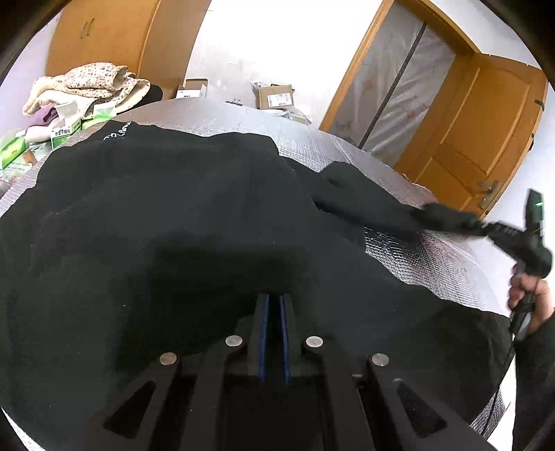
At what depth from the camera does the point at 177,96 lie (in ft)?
3.132

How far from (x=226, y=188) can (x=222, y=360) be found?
133 mm

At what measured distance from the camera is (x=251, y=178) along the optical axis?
17.8cm

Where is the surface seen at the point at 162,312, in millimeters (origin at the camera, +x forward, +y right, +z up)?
(104, -63, -39)

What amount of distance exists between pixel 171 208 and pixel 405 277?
0.230m

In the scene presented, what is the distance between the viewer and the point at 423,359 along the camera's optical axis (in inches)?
5.33

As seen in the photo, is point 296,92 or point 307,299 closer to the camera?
point 307,299

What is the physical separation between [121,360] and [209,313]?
60 mm

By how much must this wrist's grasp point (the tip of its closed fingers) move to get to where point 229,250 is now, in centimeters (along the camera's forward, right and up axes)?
(0.6, -2.9, 3.0)

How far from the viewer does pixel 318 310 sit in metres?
0.136

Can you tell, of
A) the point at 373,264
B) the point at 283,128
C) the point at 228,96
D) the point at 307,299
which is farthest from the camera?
the point at 228,96

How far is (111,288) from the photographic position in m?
0.095

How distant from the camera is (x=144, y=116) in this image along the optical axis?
27.7cm

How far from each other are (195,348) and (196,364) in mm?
32

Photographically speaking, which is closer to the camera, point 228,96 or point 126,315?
point 126,315

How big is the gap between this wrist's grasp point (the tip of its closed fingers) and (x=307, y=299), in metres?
0.023

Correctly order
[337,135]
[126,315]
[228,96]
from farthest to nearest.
[337,135]
[228,96]
[126,315]

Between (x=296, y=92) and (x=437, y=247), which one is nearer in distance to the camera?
(x=437, y=247)

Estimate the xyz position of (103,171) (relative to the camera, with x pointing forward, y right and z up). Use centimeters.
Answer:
(13.4, -15.0, 6.3)

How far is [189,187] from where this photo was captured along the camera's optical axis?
0.156 m

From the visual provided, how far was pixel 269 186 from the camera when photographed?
0.589 feet

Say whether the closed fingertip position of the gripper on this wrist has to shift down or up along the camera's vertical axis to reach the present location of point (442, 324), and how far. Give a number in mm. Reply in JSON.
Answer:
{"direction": "down", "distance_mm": 52}

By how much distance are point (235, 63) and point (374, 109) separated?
1091 mm

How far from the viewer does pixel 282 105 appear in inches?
39.63

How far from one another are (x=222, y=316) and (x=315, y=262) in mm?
80

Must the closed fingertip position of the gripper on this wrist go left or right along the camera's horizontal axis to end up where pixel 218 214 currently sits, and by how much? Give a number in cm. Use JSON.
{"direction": "left", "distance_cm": 4.1}

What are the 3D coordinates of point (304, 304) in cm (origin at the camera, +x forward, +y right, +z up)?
(13.5, 1.9, -4.0)
